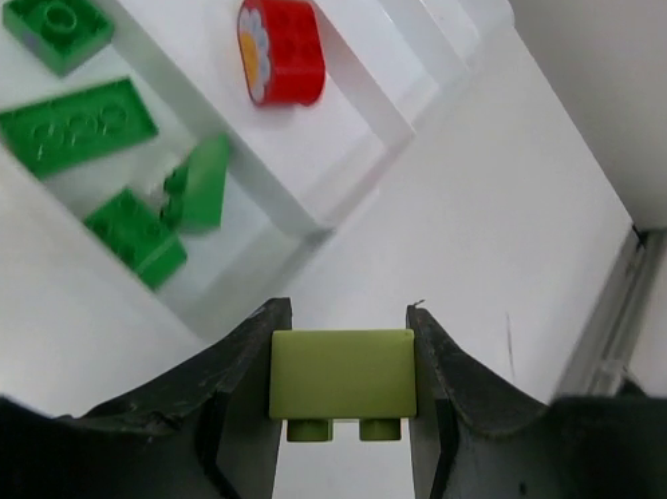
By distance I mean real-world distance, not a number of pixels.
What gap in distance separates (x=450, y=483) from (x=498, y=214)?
1.264 ft

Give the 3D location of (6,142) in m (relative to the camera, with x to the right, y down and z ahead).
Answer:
(-0.148, -0.049, 0.248)

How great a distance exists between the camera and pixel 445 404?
0.253 feet

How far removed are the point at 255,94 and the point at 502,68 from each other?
0.251 meters

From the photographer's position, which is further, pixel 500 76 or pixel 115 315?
pixel 500 76

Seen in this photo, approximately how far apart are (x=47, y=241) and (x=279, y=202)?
0.381 feet

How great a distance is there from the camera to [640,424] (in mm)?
31

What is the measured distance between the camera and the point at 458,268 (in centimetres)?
39.2

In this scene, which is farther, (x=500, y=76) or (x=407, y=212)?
(x=500, y=76)

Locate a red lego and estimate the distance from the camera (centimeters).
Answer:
(285,51), 29.2 centimeters

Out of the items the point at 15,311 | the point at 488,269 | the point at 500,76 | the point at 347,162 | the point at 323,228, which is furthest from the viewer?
the point at 500,76

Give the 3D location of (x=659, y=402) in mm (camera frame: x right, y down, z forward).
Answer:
(21, 10, 32)

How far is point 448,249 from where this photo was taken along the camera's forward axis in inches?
15.33

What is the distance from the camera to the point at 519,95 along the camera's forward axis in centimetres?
46.0

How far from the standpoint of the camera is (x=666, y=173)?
1.714 ft

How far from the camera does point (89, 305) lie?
0.261 metres

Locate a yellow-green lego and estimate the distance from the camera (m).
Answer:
[343,380], 0.114 m

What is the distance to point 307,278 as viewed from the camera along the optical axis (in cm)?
32.4

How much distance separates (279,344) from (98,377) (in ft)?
0.580
